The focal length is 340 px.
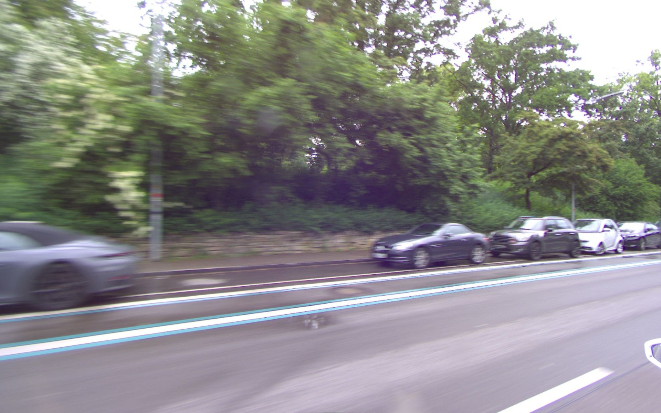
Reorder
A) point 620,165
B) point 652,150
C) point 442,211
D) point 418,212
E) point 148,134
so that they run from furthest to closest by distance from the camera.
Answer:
point 652,150, point 620,165, point 442,211, point 418,212, point 148,134

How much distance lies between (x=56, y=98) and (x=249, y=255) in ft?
23.0

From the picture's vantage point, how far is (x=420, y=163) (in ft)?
47.2

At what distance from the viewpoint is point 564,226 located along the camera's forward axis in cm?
1344

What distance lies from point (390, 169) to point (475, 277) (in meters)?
7.15

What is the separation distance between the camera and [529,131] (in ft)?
64.1

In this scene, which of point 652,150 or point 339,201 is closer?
point 339,201

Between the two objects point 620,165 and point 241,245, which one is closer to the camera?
point 241,245

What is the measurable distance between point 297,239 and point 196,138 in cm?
491

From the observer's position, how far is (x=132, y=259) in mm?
6009

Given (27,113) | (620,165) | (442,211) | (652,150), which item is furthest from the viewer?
(652,150)

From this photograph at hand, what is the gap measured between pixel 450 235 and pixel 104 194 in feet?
32.3

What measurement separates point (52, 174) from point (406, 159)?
11.4 metres

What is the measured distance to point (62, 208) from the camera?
29.5 ft

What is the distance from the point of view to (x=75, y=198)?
8895mm

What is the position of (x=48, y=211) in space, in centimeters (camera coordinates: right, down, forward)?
(-740, 5, 880)

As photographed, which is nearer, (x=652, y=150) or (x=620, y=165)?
(x=620, y=165)

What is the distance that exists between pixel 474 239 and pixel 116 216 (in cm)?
1086

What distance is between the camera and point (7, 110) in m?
10.6

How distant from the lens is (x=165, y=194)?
10.2 metres

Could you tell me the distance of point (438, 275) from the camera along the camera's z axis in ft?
26.8

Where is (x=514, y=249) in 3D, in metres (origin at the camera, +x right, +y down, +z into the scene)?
(6.55, 1.41, 12.26)

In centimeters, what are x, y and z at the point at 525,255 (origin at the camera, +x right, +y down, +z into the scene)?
(691, 161, 1218)
